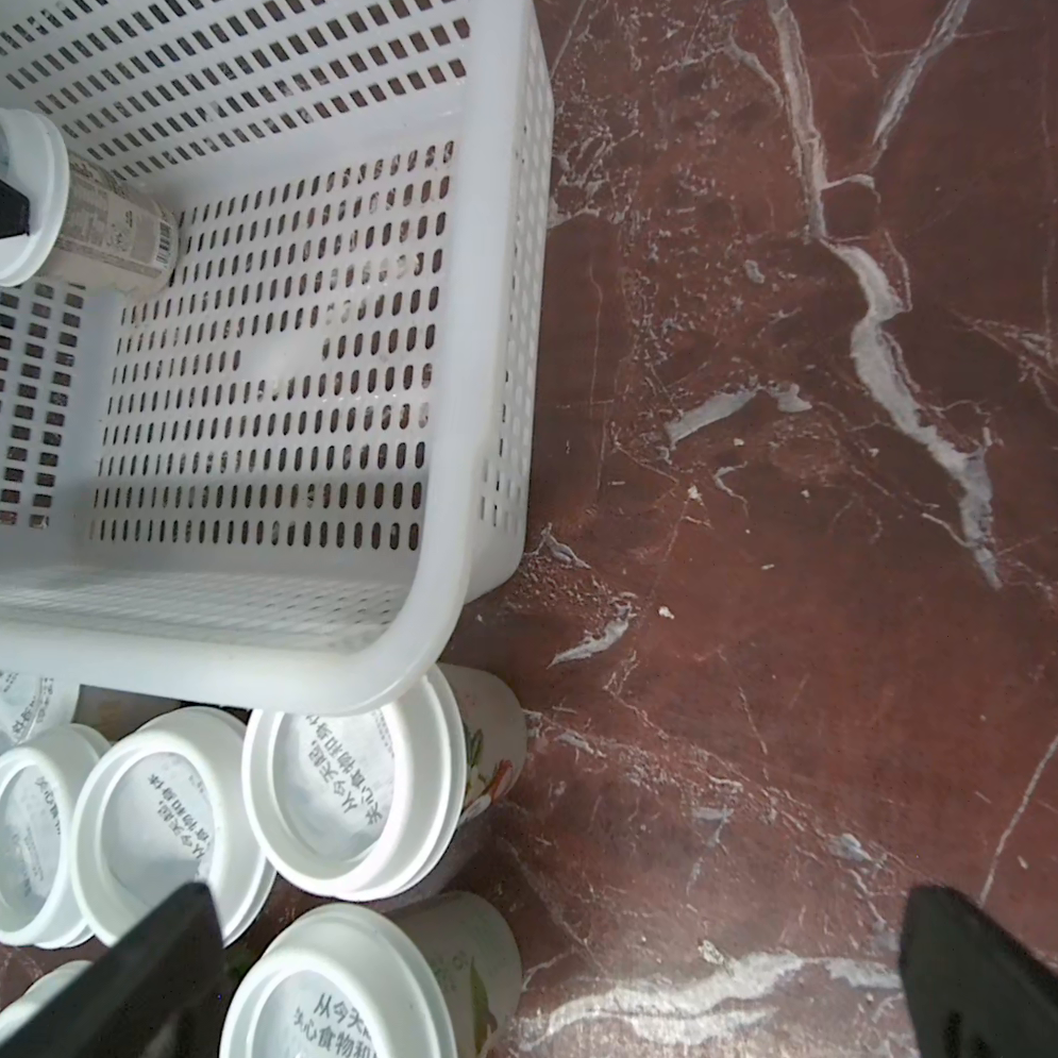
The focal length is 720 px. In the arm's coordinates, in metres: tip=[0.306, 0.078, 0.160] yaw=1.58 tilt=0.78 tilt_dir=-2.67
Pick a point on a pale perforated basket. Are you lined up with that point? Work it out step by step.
Pale perforated basket: pixel (195, 492)
Where the gripper would land if lowered straight down: (753, 786)
Offset right in the image ~ -0.260 m
Offset up in the image ~ 0.114 m
Image right, in the arm's axes = (cos(yaw), sin(yaw)) = (cos(1.58), sin(1.58)) = (-0.009, 1.000)
Image up, in the arm's axes = (-sin(yaw), cos(yaw)) = (-1.000, -0.009)
Move = offset right * image right + offset up * image up = -0.260 * (-0.009, 1.000) + 0.114 * (-1.000, -0.009) = (-0.112, -0.261) m
Target = tip + move = (0.306, 0.078) + (-0.112, -0.261) = (0.194, -0.183) m
Distance to move = sqrt((-0.112)**2 + (-0.261)**2) = 0.284 m
Lined up (within 0.02 m)? 0.284 >= 0.02, so no
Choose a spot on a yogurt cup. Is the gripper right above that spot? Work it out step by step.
Yogurt cup: pixel (365, 789)
Where the gripper would land if lowered straight down: (753, 786)
Offset right in the image ~ -0.103 m
Offset up in the image ~ 0.001 m
Image right, in the arm's axes = (cos(yaw), sin(yaw)) = (cos(1.58), sin(1.58)) = (-0.009, 1.000)
Image up, in the arm's axes = (-sin(yaw), cos(yaw)) = (-1.000, -0.009)
Move = offset right * image right + offset up * image up = -0.103 * (-0.009, 1.000) + 0.001 * (-1.000, -0.009) = (0.000, -0.103) m
Target = tip + move = (0.306, 0.078) + (0.000, -0.103) = (0.306, -0.025) m
Distance to move = sqrt(0.000**2 + (-0.103)**2) = 0.103 m
Lined up (within 0.02 m)? 0.103 >= 0.02, so no
